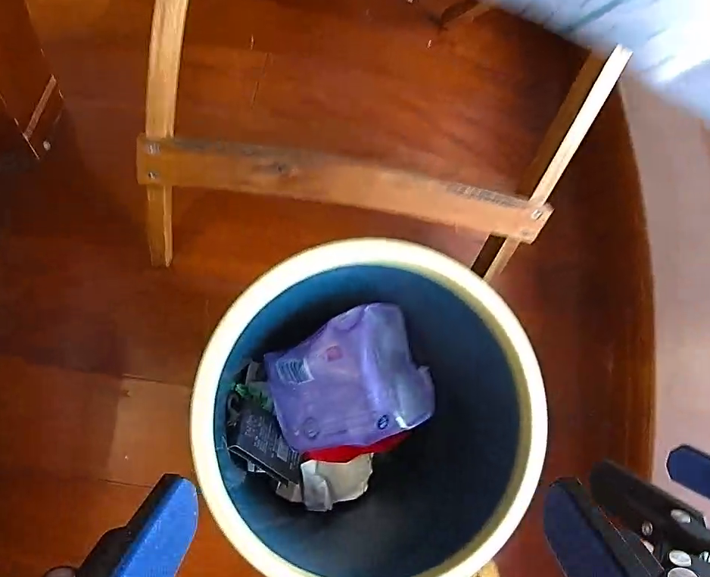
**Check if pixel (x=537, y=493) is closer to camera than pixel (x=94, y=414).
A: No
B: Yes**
A

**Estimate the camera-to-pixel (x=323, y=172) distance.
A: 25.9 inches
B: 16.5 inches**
B

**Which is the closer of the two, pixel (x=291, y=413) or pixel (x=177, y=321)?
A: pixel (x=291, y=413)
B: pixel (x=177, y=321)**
A

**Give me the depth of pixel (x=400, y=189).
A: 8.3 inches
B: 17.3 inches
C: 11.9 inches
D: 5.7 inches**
B

